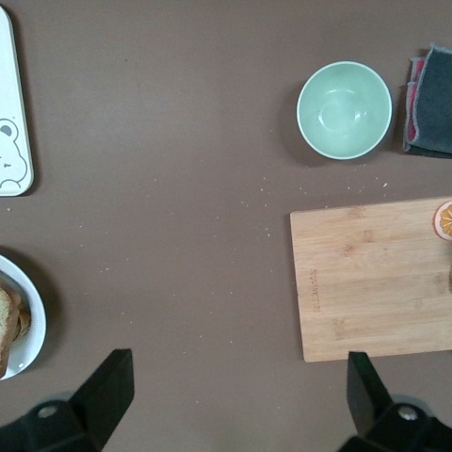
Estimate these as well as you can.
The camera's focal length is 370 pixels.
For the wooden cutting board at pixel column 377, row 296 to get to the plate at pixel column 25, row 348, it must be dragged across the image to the left.
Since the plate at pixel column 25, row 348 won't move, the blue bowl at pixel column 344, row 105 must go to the left in the image to meet it.
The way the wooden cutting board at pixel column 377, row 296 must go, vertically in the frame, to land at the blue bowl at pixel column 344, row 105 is up.
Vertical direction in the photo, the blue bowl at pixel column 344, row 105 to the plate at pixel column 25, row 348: down.
